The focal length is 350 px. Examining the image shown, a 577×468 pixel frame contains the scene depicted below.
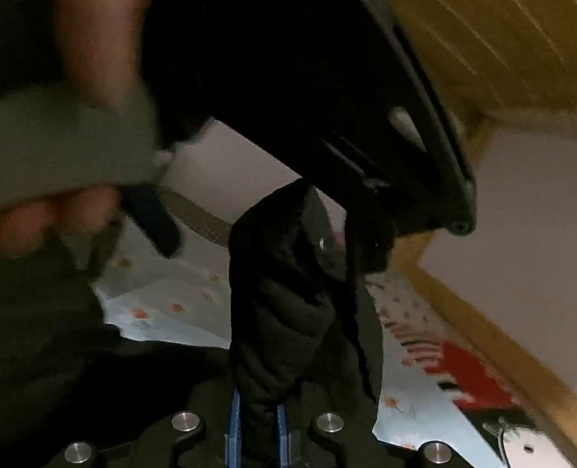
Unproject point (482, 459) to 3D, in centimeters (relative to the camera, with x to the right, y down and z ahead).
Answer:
(28.7, 30.6, 36.1)

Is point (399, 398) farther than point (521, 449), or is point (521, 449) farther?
point (399, 398)

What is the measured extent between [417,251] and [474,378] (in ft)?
2.33

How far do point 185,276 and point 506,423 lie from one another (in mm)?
634

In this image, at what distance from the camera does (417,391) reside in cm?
53.5

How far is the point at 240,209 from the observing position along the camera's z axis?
1174 millimetres

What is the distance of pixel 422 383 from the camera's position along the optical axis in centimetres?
55.0

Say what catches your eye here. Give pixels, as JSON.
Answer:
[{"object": "garment", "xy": [288, 313]}]

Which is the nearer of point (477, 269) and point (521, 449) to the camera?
point (521, 449)

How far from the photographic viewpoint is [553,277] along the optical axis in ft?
2.32

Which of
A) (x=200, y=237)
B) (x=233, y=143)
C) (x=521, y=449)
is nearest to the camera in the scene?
(x=521, y=449)

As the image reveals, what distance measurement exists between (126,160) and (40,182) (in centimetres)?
1.9

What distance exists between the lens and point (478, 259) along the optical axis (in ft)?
3.23

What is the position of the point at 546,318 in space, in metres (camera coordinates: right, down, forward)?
(0.648, 0.183, 0.673)

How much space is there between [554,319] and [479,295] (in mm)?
276

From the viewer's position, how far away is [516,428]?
1.405 feet

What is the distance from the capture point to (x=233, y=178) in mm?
1152

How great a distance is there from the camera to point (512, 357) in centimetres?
70.5
